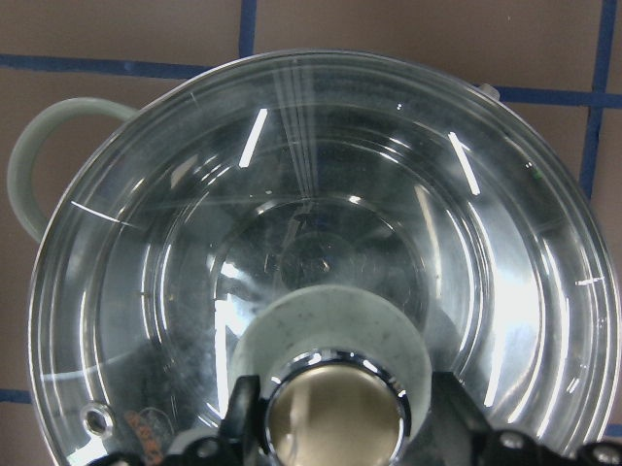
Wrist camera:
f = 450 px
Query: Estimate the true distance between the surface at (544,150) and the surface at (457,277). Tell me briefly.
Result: The 3D distance between the surface at (544,150) and the surface at (457,277) comes to 6.9 cm.
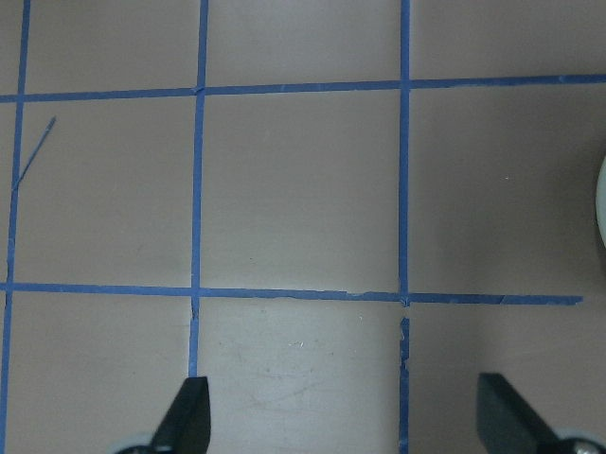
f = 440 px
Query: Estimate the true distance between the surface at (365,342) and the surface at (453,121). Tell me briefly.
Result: The 3D distance between the surface at (365,342) and the surface at (453,121) comes to 26.3 cm.
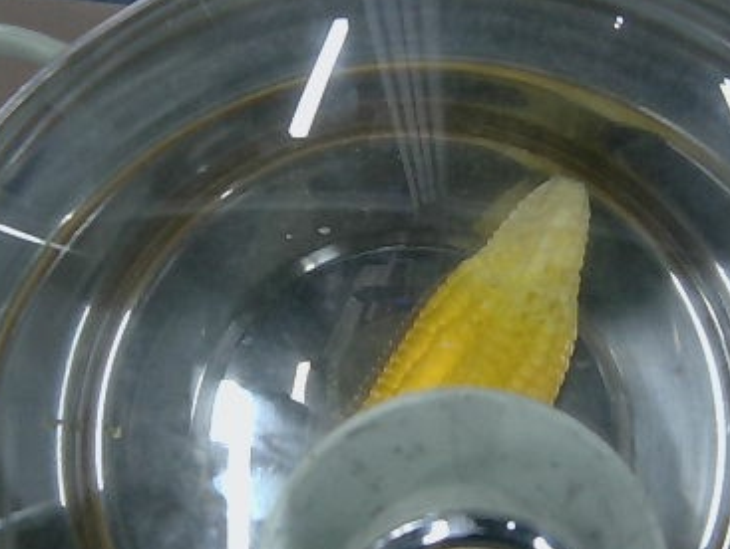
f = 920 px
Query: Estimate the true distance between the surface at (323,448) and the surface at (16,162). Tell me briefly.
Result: The 3D distance between the surface at (323,448) and the surface at (16,162) comes to 9.1 cm.
